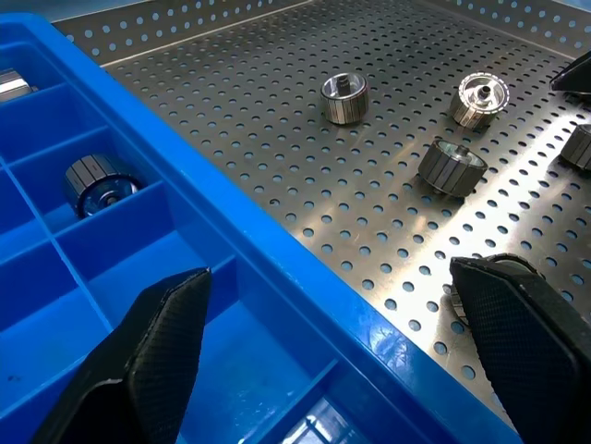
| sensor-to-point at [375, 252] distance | 8.5 in. |
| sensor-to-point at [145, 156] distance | 6.7 in. |
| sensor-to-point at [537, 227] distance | 9.2 in. |
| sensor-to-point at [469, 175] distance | 8.8 in. |
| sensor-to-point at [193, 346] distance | 3.4 in. |
